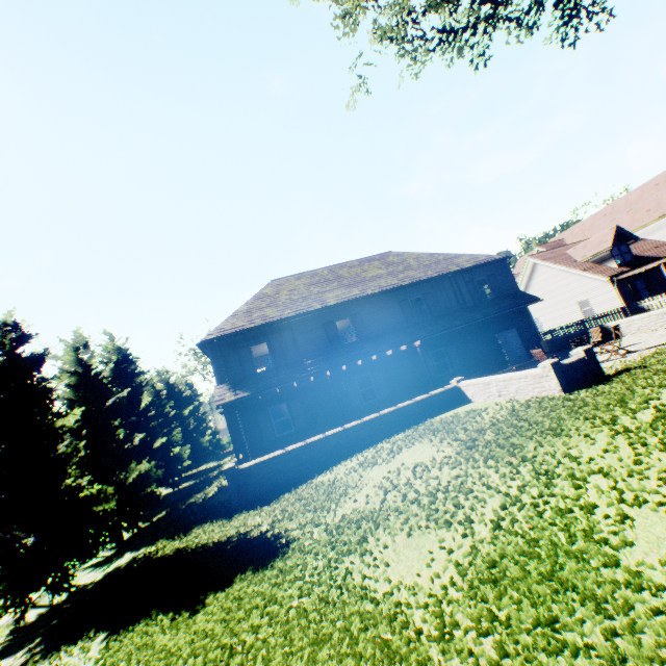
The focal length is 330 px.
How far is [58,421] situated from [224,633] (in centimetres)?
1187

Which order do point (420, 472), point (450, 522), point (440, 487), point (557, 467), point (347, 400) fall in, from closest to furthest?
point (450, 522) → point (557, 467) → point (440, 487) → point (420, 472) → point (347, 400)

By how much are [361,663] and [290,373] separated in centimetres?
1437

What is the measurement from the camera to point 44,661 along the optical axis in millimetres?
7719

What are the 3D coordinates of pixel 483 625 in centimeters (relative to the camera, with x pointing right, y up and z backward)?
(142, -276, -314)

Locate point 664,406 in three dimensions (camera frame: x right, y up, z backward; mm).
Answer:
(6287, -1392, -6316)

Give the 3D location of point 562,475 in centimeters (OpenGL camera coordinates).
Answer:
(367, -227, -532)

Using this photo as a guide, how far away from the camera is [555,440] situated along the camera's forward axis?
6.61 metres

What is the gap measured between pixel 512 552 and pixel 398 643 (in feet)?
5.49

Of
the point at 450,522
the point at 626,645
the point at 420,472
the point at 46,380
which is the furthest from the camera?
the point at 46,380

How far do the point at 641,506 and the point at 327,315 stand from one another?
16308mm

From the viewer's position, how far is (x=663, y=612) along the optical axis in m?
2.63

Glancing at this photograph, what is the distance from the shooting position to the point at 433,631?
3439mm

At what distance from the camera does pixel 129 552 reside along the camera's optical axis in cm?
1383

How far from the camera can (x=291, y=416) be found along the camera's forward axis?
58.0 ft

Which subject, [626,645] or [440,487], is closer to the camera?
[626,645]

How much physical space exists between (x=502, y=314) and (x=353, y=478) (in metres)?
16.9

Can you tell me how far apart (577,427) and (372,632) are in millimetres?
5592

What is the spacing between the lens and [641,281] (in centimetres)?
2527

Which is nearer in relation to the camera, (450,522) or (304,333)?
(450,522)

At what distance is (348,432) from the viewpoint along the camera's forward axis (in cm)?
1312

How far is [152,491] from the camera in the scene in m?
18.4
